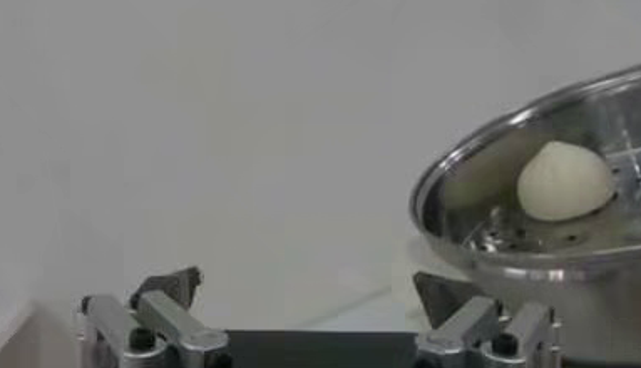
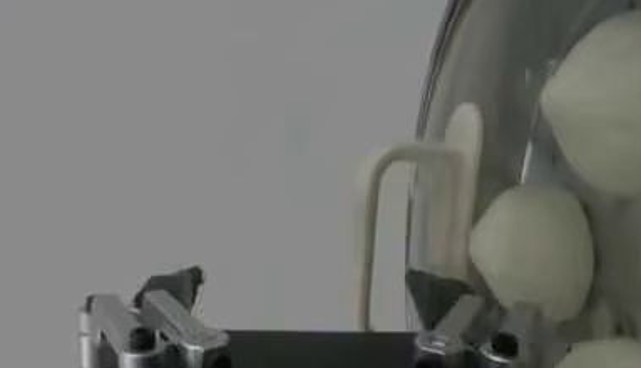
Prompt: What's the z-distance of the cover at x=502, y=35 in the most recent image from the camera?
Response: About 12.7 inches from the camera.

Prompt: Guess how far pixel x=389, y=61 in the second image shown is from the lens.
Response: That's 22.3 inches.

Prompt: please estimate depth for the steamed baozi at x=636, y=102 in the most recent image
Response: 8.7 inches from the camera.

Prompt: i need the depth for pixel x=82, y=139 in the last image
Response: Close to 22.0 inches.

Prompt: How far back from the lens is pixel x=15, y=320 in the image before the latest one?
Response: It's about 27.7 inches away.

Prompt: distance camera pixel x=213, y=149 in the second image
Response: I'd say 22.3 inches.

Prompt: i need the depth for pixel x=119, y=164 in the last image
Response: 22.1 inches from the camera.

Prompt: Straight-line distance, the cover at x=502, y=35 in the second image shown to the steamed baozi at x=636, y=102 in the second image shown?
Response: Looks like 4.5 inches.

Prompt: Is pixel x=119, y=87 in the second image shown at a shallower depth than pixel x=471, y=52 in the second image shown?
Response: no

